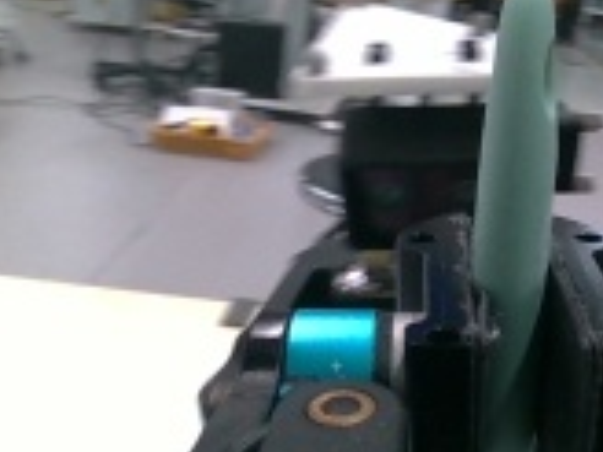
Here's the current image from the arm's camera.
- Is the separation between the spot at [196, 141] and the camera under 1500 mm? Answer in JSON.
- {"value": false}
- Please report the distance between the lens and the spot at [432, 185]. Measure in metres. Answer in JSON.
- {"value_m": 0.180}
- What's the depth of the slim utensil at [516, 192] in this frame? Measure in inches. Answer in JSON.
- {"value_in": 3.5}
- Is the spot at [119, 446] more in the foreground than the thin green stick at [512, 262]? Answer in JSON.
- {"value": false}
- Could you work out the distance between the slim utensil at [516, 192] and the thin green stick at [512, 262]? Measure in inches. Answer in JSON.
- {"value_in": 0.3}
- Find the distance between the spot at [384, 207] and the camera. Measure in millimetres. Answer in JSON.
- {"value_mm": 185}
